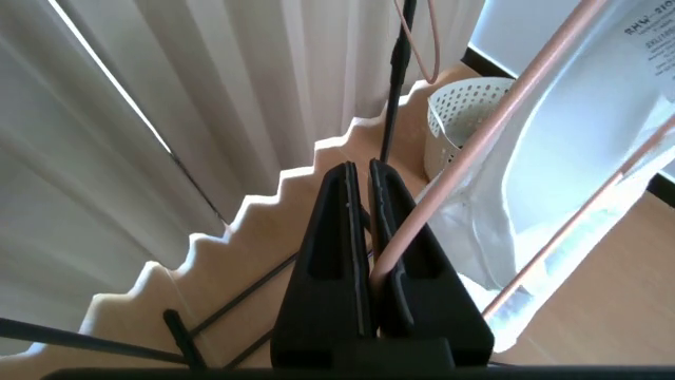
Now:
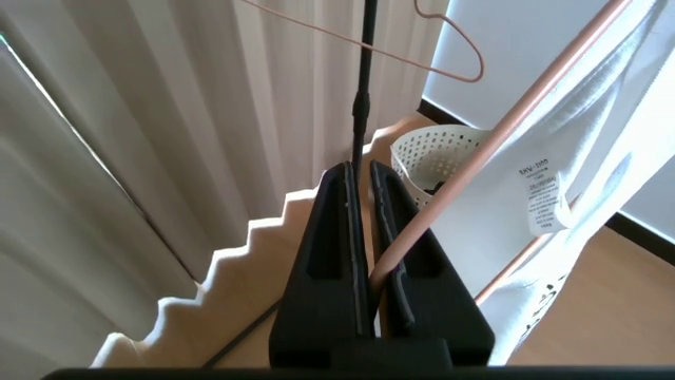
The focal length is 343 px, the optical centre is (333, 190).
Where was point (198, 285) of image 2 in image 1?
[226, 225]
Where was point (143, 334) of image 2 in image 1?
[177, 264]
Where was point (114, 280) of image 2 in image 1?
[149, 215]
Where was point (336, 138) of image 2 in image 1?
[370, 89]
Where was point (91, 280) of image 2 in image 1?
[128, 213]
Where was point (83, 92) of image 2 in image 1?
[114, 28]
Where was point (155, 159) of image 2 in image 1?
[186, 101]
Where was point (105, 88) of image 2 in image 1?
[136, 24]
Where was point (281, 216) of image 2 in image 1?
[311, 165]
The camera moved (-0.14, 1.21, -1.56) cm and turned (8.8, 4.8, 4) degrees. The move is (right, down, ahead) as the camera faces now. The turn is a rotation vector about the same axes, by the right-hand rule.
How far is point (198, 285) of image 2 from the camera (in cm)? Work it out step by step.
Same point in image 1: (226, 225)
Lens distortion: small
Corrected for the turn = (226, 225) rotated by (-8.8, -4.8, -4) degrees = (194, 290)
Parallax in y = 290 - 285 = 5 px, too small to triangulate
Estimated depth ≈ 127.4 cm
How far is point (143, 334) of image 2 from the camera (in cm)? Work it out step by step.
Same point in image 1: (177, 264)
Lens distortion: small
Corrected for the turn = (177, 264) rotated by (-8.8, -4.8, -4) degrees = (140, 339)
Parallax in y = 339 - 334 = 5 px, too small to triangulate
Estimated depth ≈ 116.5 cm
